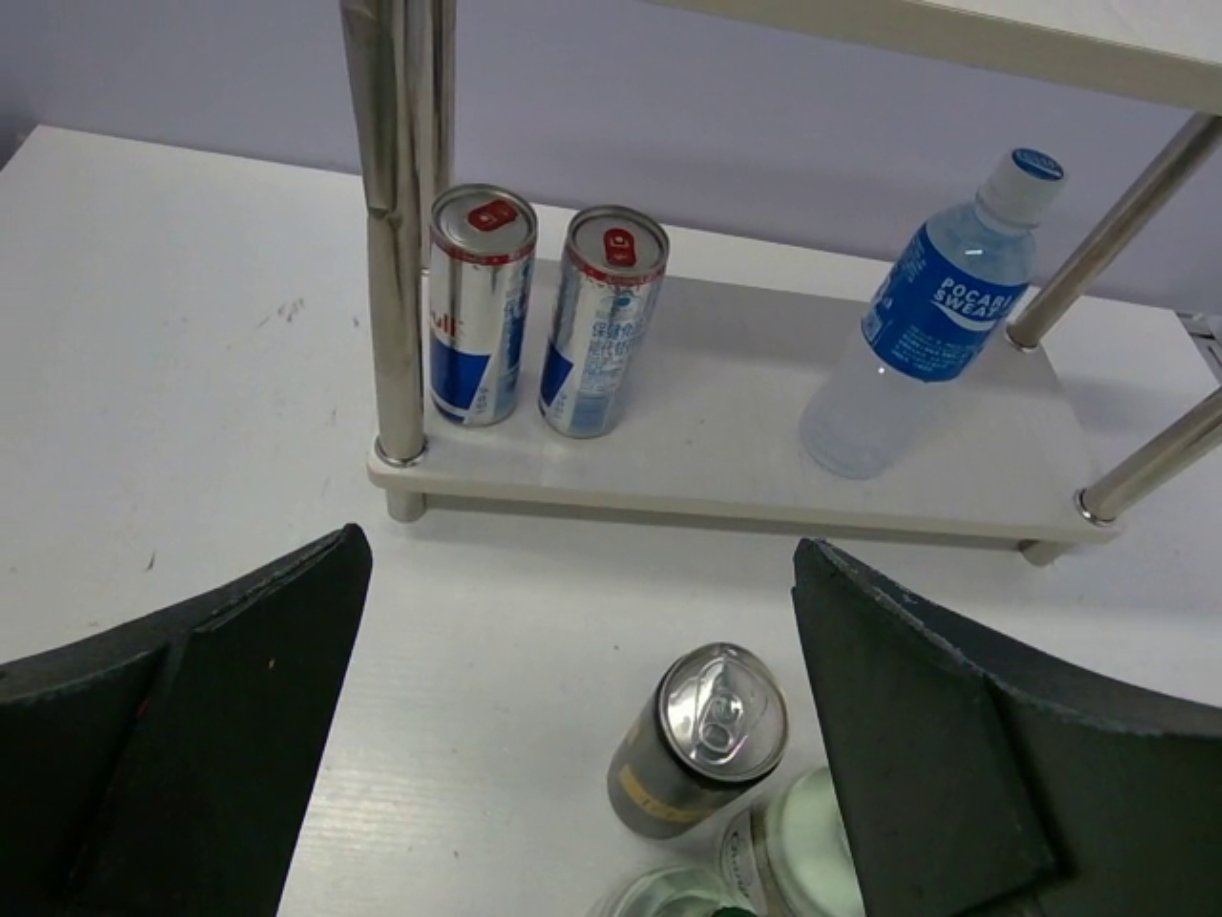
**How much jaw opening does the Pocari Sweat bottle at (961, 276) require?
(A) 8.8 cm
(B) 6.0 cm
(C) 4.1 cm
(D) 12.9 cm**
B

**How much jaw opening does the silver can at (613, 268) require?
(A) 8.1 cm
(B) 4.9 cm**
B

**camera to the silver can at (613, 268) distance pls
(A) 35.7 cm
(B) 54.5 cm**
A

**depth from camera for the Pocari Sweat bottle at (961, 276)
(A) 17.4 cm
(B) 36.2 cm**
B

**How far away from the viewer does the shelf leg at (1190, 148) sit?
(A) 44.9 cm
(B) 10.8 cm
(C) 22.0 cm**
A

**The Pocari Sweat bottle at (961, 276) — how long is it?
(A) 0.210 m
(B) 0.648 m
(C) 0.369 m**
A

